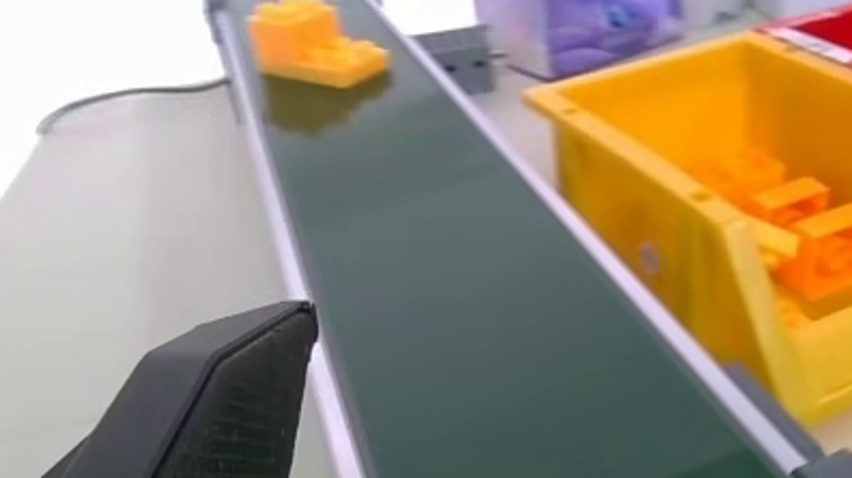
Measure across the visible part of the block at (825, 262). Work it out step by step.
Real size ≈ 4.1 cm
Edges: (810, 301), (850, 203)
Size in the image = √((850 - 810)² + (301 - 203)²) = 106 px
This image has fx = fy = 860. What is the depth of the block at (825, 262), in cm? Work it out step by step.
Depth = focal length × real size / size in the image = 860 × 4.1 / 106 = 33.3 cm
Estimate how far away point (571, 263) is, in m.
0.249
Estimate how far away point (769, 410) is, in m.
0.193
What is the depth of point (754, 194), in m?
0.354
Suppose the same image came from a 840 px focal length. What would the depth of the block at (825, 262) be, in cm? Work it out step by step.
Depth = focal length × real size / size in the image = 840 × 4.1 / 106 = 32.5 cm
